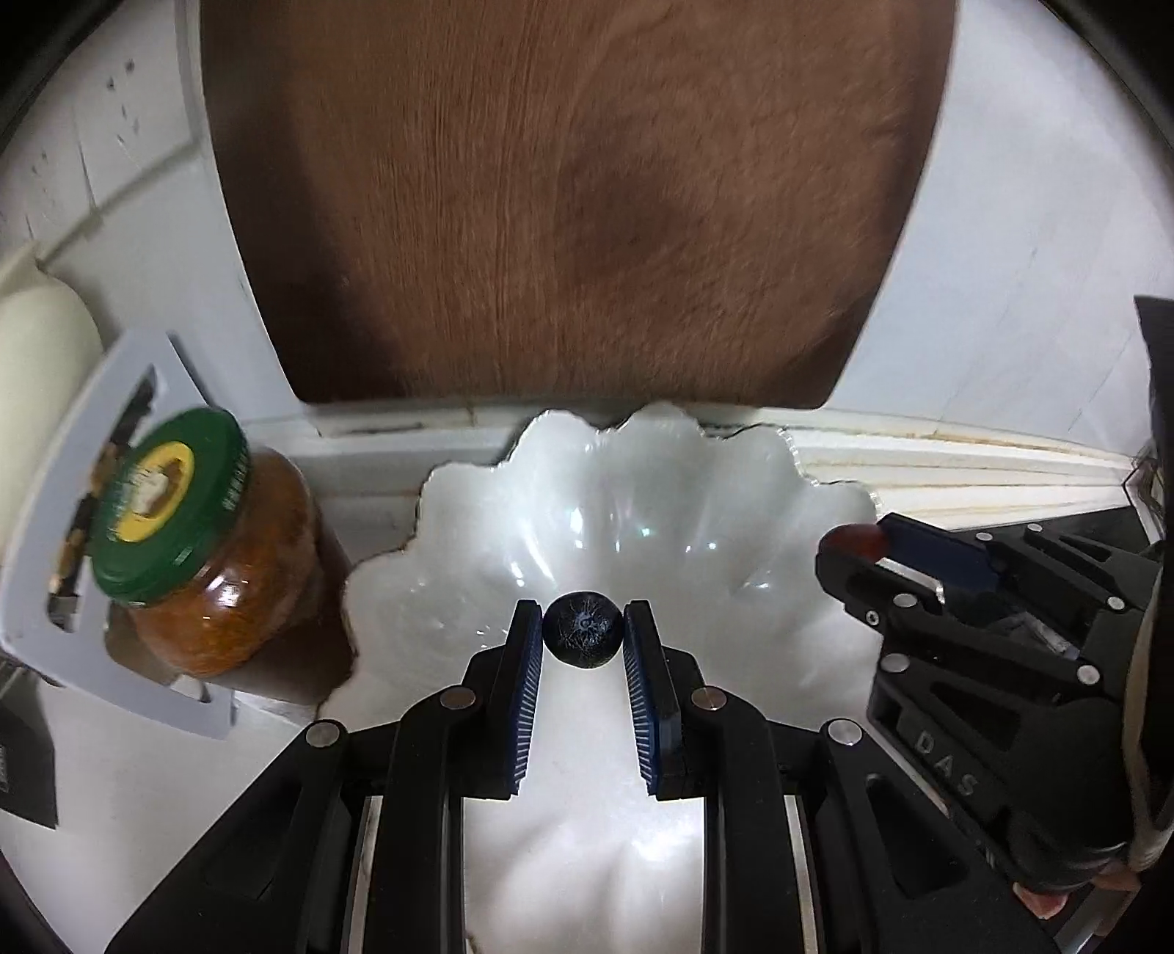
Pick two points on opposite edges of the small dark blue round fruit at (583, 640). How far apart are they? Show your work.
Real span ≈ 2.1 cm
Endpoints: (583, 591), (583, 668)
Span in pixels = 668 − 591 = 77 px
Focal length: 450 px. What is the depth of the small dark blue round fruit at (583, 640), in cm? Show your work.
Distance = focal length × real span ÷ span in pixels = 450 × 2.1 ÷ 77 = 12.3 cm
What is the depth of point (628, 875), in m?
0.151
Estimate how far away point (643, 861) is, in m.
0.157
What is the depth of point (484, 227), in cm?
13.3
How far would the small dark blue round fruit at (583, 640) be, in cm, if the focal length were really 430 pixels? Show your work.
Distance = focal length × real span ÷ span in pixels = 430 × 2.1 ÷ 77 = 11.7 cm
